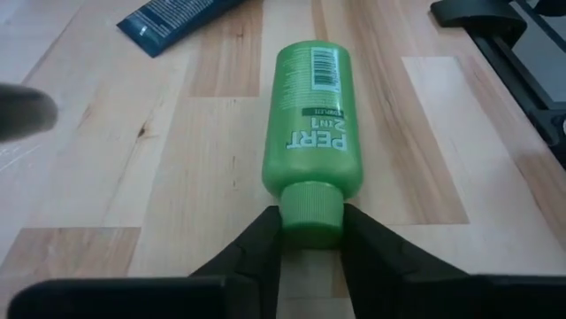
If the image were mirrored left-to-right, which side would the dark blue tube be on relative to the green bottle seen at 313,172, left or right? Right.
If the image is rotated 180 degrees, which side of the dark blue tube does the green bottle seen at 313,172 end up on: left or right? Left.
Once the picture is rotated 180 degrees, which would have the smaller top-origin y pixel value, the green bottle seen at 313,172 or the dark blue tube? The green bottle.
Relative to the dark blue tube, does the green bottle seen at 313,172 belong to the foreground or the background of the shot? The foreground.
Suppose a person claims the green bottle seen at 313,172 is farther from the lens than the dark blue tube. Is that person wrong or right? Wrong.
